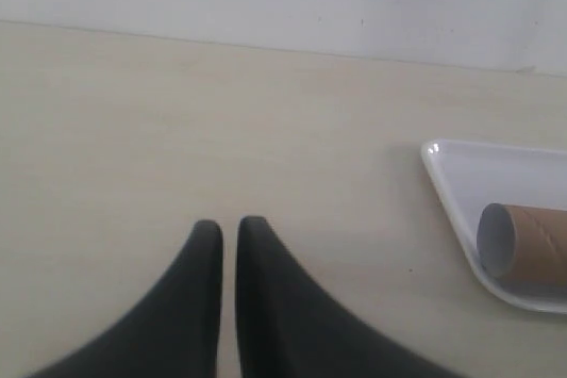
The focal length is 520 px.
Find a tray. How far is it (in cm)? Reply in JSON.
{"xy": [473, 175], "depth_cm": 47.1}
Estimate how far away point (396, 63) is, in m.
0.676
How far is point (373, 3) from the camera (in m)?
0.641
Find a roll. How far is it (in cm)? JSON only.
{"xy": [523, 241], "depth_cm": 33.7}
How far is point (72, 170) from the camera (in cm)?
43.3
